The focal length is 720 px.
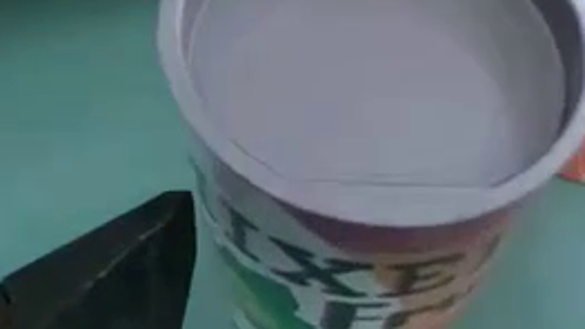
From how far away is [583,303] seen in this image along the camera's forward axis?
172 millimetres

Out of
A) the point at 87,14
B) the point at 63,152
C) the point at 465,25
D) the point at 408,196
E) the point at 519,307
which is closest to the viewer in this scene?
the point at 408,196

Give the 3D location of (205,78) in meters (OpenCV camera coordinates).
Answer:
(-0.013, -0.013, 0.113)

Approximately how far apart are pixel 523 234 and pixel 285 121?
0.096 metres

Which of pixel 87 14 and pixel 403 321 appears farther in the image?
pixel 87 14

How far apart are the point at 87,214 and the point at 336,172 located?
0.321 feet

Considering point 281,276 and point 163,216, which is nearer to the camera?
point 163,216

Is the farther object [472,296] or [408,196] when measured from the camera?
[472,296]

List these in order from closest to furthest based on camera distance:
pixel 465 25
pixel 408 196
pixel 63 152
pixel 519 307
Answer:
pixel 408 196 → pixel 465 25 → pixel 519 307 → pixel 63 152

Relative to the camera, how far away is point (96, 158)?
0.633 feet

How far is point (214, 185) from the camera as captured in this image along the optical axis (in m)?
0.111

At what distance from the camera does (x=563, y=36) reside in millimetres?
114

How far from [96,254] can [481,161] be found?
5.6 cm

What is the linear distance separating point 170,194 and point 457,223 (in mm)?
40

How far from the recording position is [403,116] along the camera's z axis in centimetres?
11.2

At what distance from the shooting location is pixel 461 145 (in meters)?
0.109

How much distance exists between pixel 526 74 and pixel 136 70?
12.3cm

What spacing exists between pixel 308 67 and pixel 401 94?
0.015 metres

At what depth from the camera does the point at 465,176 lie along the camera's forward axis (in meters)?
0.106

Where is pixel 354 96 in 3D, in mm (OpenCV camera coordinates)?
(10, -11, 113)

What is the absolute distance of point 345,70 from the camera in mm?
115

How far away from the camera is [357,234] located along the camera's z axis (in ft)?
0.320

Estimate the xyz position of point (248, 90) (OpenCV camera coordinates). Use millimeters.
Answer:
(-7, -12, 113)
